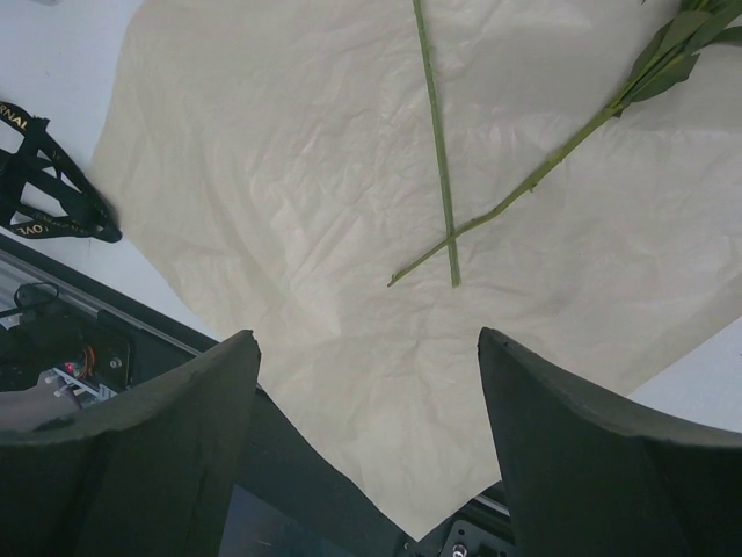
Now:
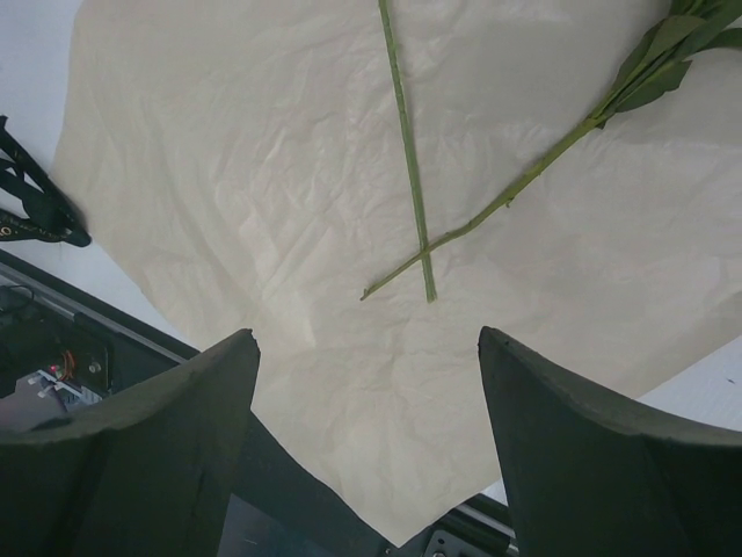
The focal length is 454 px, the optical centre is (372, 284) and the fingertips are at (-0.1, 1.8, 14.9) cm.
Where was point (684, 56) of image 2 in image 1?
[692, 50]
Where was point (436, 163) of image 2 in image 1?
[463, 153]
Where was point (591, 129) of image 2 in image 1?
[609, 118]
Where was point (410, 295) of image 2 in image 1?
[436, 281]
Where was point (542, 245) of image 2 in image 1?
[562, 229]
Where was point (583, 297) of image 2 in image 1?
[601, 279]
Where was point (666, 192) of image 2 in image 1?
[678, 175]
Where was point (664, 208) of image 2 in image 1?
[677, 190]
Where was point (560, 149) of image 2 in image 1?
[580, 137]
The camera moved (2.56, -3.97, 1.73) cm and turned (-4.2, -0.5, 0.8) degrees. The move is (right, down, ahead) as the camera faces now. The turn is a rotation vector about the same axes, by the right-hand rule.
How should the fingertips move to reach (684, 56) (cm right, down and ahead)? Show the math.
In image 1: (692, 50)
Lens distortion: small
Without the rotation = (692, 50) rotated by (4.2, 0.5, -0.8) degrees = (708, 0)
Parallax in y = 0 - 56 = -56 px
Pixels from centre = 0 - 284 = -284 px
Depth = (focal length * move down - pixels from centre * move ahead) / parallax = (454 * (-3.97) - (-284) * 1.73) / (-56) = (-1802.38 - (-491.32)) / (-56) = -1311.06 / (-56) = 23.4 cm
Right of the camera: about 16.3 cm
Down from the camera: about -11.9 cm
Offset = (right, down, depth) - fingertips = (16.3, -11.9, 23.4) - (-0.1, 1.8, 14.9) = (16.4, -13.7, 8.5) cm
If I closed now, would that point be between the fingertips? no
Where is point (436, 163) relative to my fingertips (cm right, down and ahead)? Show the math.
In image 1: (463, 153)
Lens distortion: small
Without the rotation = (463, 153) rotated by (4.2, 0.5, -0.8) degrees = (467, 114)
Parallax in y = 114 - 163 = -49 px
Pixels from centre = 114 - 284 = -170 px
Depth = (focal length * move down - pixels from centre * move ahead) / parallax = (454 * (-3.97) - (-170) * 1.73) / (-49) = (-1802.38 - (-294.1)) / (-49) = -1508.28 / (-49) = 30.8 cm
Right of the camera = (x - centre x) * depth / focal length = (436 - 372) * 30.8 / 454 = 4.3 cm
Down from the camera = (y - centre y) * depth / focal length = (163 - 284) * 30.8 / 454 = -8.2 cm
Offset = (right, down, depth) - fingertips = (4.3, -8.2, 30.8) - (-0.1, 1.8, 14.9) = (4.4, -10.0, 15.9) cm
If I closed now, would that point be between the fingertips? no
